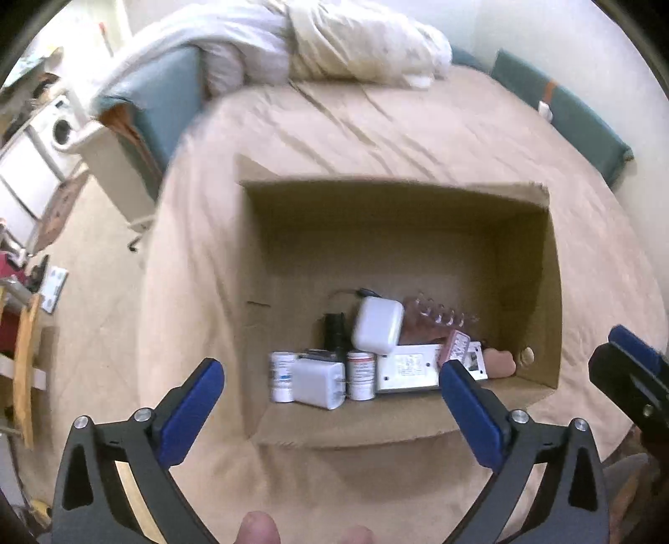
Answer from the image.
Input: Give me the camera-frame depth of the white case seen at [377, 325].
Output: The camera sees the white case seen at [377, 325] at a depth of 236 mm.
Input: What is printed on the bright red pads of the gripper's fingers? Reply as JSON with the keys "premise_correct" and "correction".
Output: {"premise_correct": false, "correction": "The pads on the gripper's fingers are blue, not red, and no print can be seen on them."}
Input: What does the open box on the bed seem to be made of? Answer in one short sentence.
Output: It seems to be made of brown cardboard.
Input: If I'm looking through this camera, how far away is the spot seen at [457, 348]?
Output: The estimated depth of the spot seen at [457, 348] from the camera is 233 mm.
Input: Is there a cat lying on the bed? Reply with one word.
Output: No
